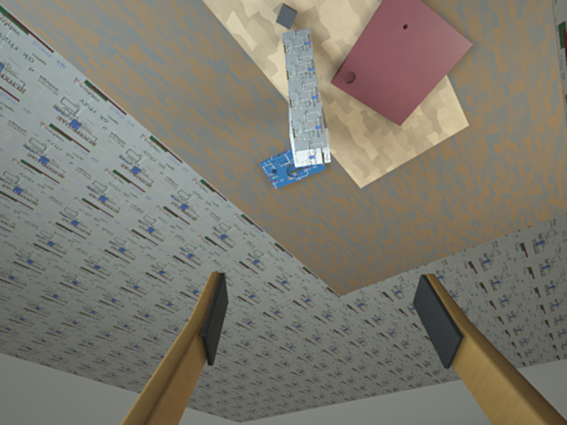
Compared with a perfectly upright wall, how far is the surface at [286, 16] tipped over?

90 degrees

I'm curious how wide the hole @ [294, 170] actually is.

3.8 cm

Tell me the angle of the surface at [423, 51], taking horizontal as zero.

0 degrees

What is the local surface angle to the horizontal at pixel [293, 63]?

59 degrees

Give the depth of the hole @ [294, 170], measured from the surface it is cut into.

0.8 cm

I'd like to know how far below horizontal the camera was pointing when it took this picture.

48 degrees

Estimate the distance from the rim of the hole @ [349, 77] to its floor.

0.6 cm

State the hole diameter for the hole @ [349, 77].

2.1 cm

